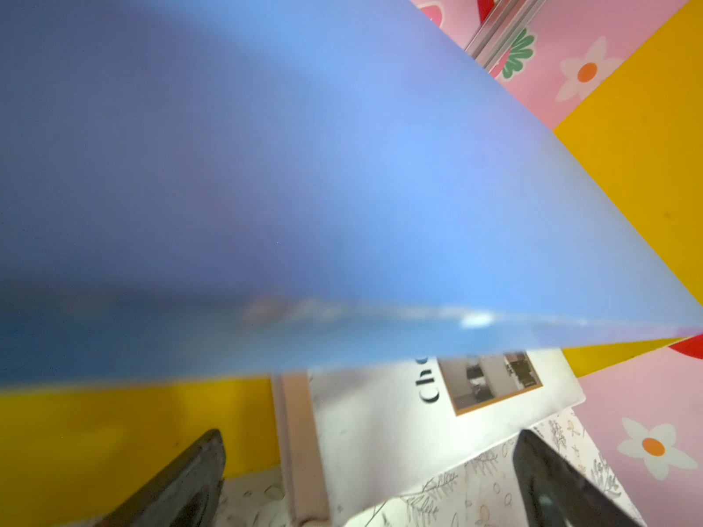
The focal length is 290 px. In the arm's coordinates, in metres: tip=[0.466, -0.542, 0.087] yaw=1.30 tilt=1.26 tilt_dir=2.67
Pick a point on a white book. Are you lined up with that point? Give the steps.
White book: pixel (375, 429)
Spot straight below the gripper: (335, 463)
Offset right in the picture: about 0.018 m
Offset up in the picture: about 0.013 m
Picture right, in the arm's axes = (cos(yaw), sin(yaw)) = (cos(1.30), sin(1.30)) = (0.267, 0.964)
Picture up, in the arm's axes = (-sin(yaw), cos(yaw)) = (-0.964, 0.267)
Move = offset right * picture right + offset up * picture up = 0.018 * (0.267, 0.964) + 0.013 * (-0.964, 0.267) = (-0.008, 0.021) m
New position = tip + move = (0.466, -0.542) + (-0.008, 0.021) = (0.458, -0.521) m
Distance to move = sqrt((-0.008)^2 + 0.021^2) = 0.022 m
Lined up (within 0.02 m)? 0.022 >= 0.02, so no
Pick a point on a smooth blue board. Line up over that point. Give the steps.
Smooth blue board: pixel (335, 182)
Spot straight below the gripper: (335, 463)
Offset right in the picture: about -0.047 m
Offset up in the picture: about 0.015 m
Picture right, in the arm's axes = (cos(yaw), sin(yaw)) = (cos(1.30), sin(1.30)) = (0.267, 0.964)
Picture up, in the arm's axes = (-sin(yaw), cos(yaw)) = (-0.964, 0.267)
Move = offset right * picture right + offset up * picture up = -0.047 * (0.267, 0.964) + 0.015 * (-0.964, 0.267) = (-0.027, -0.041) m
New position = tip + move = (0.466, -0.542) + (-0.027, -0.041) = (0.439, -0.583) m
Distance to move = sqrt((-0.027)^2 + (-0.041)^2) = 0.049 m
Lined up to begin with (within 0.02 m)? 0.049 >= 0.02, so no
